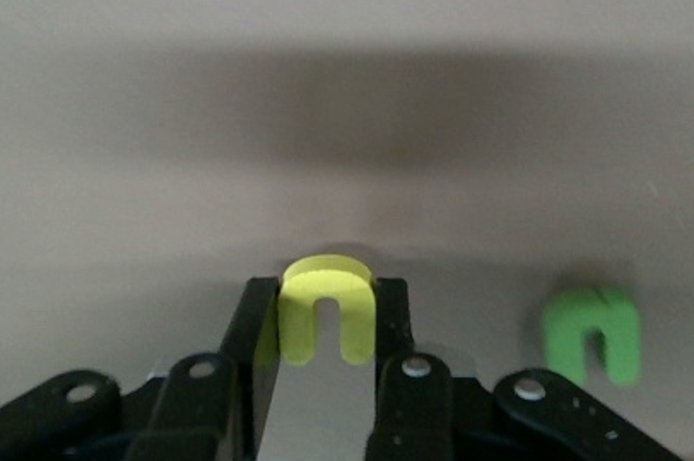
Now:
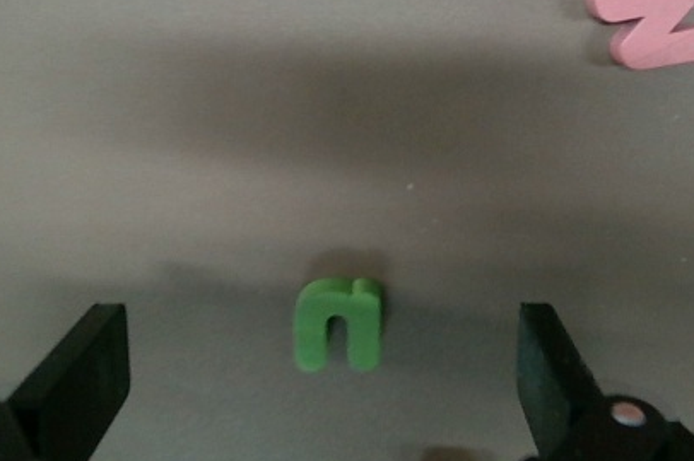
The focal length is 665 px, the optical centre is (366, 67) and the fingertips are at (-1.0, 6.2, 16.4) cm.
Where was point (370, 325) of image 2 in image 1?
[628, 337]
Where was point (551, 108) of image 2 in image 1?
out of view
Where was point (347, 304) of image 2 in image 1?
[603, 318]
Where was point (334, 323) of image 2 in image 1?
[587, 337]
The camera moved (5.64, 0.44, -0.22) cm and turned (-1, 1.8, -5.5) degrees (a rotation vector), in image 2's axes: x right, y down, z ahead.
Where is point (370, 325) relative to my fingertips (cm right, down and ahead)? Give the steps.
Same point in image 1: (628, 337)
Lens distortion: small
With the camera's turn undone = (628, 337) rotated by (1, -1.8, 5.5) degrees = (577, 343)
Disparity in x = 577 - 370 = 207 px
Pixels from centre = 577 - 366 = 211 px
Depth = (focal length · move right - pixels from centre · move ahead) / disparity = (665 · 5.64 - 211 · (-0.22)) / 207 = (3750.6 - (-46.42)) / 207 = 3797.02 / 207 = 18.3 cm
Right of the camera = (x - centre x) · depth / focal length = (370 - 366) · 18.3 / 665 = 0.1 cm
Down from the camera = (y - centre y) · depth / focal length = (325 - 67) · 18.3 / 665 = 7.1 cm
Offset = (right, down, depth) - fingertips = (0.1, 7.1, 18.3) - (-1.0, 6.2, 16.4) = (1.1, 0.9, 1.9) cm
Between the fingers? no
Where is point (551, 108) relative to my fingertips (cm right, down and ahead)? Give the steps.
Same point in image 1: out of view, so can't triangulate
Depth ≈ 17.7 cm
Right of the camera = (x - centre x) · depth / focal length = (551 - 366) · 17.7 / 665 = 4.9 cm
Down from the camera = (y - centre y) · depth / focal length = (108 - 67) · 17.7 / 665 = 1.1 cm
Offset = (right, down, depth) - fingertips = (4.9, 1.1, 17.7) - (-1.0, 6.2, 16.4) = (5.9, -5.1, 1.3) cm
Between the fingers? no
